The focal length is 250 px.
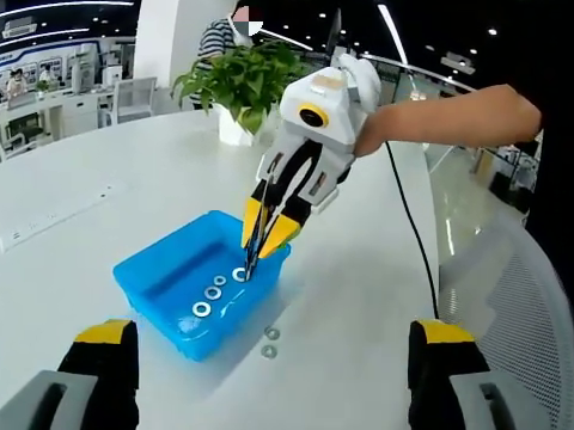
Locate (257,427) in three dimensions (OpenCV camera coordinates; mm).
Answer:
(-21, 176, 153)

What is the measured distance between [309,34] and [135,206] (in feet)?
18.495

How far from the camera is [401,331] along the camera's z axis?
26.2 centimetres

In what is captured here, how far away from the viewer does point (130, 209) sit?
0.375m

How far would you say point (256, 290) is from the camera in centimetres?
25.3

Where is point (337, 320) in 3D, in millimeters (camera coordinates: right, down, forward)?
(60, 122, 269)

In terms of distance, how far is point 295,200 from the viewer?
23.3 centimetres

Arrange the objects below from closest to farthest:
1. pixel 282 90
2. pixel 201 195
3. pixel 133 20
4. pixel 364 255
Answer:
pixel 364 255, pixel 201 195, pixel 282 90, pixel 133 20

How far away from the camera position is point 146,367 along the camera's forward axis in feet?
0.573

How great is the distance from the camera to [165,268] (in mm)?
268

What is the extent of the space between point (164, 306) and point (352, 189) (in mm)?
492

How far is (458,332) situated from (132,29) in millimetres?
5930

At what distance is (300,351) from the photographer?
228 millimetres

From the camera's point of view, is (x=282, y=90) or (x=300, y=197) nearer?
(x=300, y=197)

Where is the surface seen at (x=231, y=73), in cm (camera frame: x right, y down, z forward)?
(-14.5, -38.1, 59.1)

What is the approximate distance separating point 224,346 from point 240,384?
43mm

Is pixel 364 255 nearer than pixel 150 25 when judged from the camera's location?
Yes

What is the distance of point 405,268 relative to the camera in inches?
14.58

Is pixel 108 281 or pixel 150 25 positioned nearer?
pixel 108 281

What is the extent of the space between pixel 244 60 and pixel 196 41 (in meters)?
2.781

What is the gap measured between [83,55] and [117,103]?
3762 millimetres

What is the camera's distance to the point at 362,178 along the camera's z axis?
2.237 ft

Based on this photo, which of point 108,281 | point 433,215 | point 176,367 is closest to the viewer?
point 176,367
